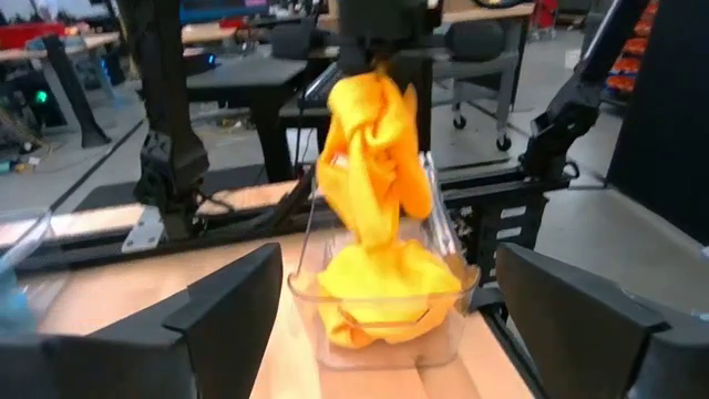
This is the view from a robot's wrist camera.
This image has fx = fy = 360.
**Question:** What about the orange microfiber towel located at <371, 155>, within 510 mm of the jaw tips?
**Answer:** Yes

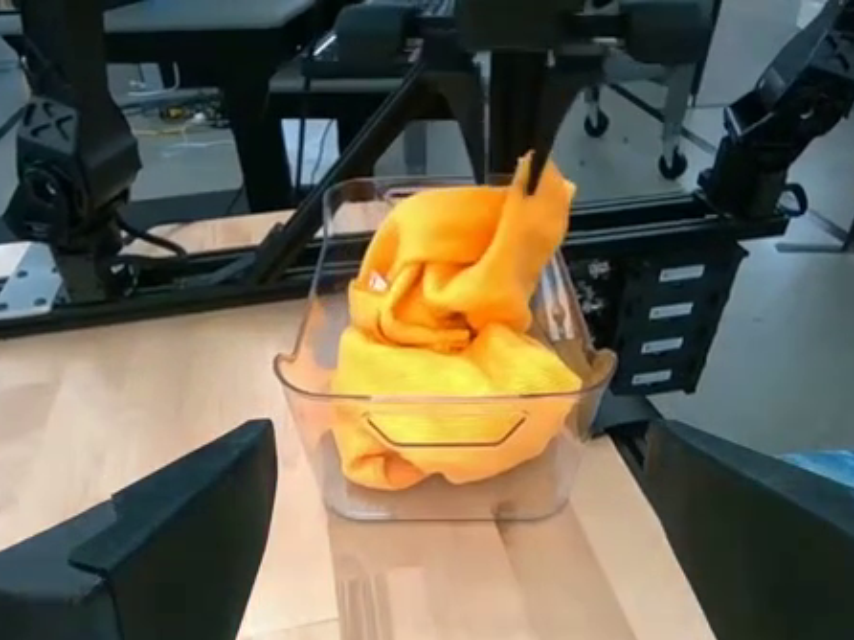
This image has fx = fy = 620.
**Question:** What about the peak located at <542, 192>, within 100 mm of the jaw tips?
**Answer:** No

